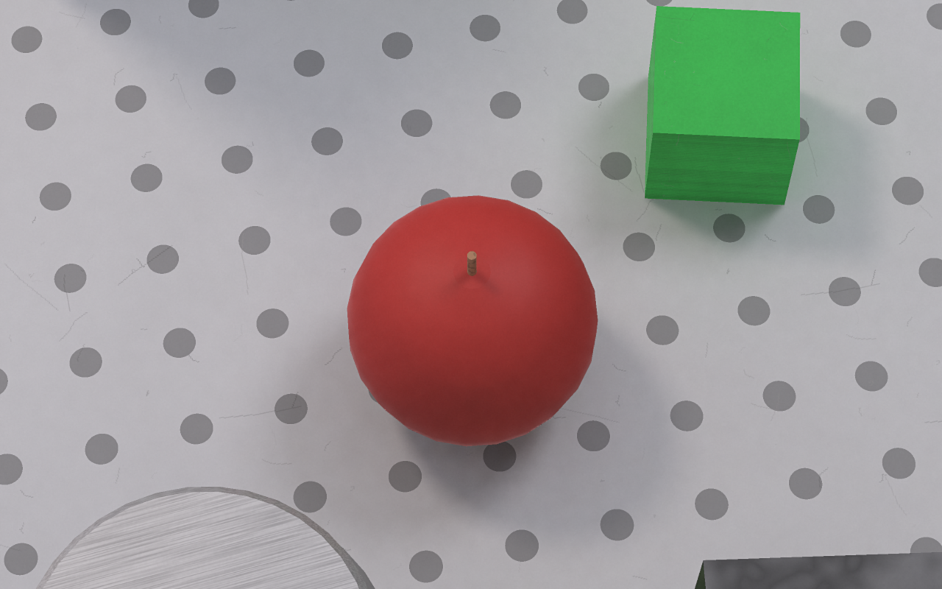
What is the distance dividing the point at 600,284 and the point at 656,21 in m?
0.079

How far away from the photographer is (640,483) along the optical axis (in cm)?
75.7

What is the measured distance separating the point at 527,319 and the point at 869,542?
122mm

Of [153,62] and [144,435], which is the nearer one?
[144,435]

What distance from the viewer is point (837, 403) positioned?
767mm

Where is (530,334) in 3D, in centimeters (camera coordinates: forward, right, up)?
(71.3, 1.6, -1.1)

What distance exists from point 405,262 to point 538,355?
44mm

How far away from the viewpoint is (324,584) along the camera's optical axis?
600 millimetres

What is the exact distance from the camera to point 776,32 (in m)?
0.770

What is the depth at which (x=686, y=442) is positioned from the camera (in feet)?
2.501

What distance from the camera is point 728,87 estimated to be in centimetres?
76.3

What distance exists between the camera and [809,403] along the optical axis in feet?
2.517

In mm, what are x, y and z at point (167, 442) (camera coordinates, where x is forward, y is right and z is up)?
(763, -87, -42)

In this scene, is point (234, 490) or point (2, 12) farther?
point (2, 12)

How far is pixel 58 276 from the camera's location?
785 millimetres

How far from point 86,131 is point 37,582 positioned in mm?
143

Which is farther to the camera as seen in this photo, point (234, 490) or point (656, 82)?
point (656, 82)
